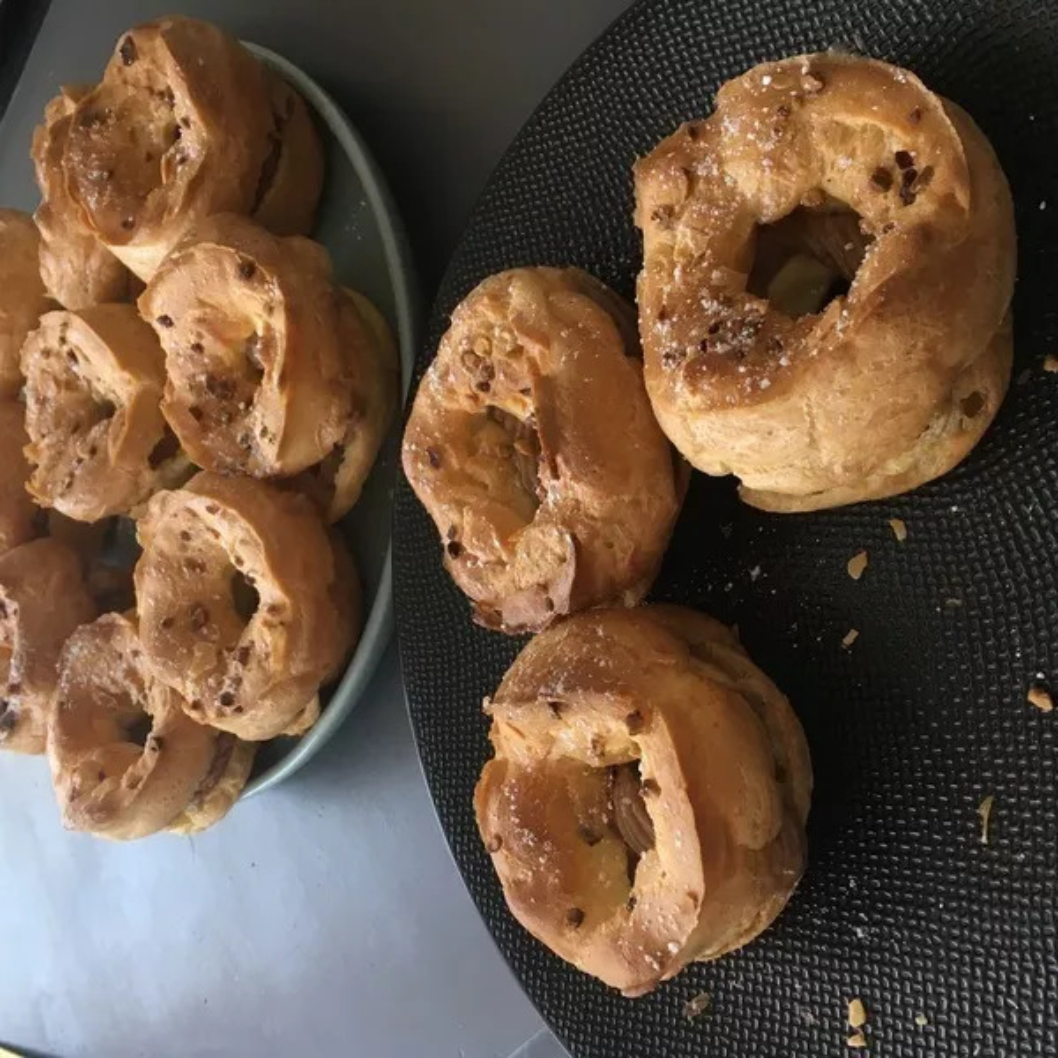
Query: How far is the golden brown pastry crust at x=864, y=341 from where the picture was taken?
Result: 33.8 cm.
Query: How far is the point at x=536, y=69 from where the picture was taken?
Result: 46.3 cm.
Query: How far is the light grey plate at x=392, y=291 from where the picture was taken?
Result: 47.4 cm.
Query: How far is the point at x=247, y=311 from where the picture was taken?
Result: 45.2 cm.
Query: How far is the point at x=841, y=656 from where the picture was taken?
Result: 37.1 cm.
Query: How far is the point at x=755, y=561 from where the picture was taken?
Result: 38.4 cm.
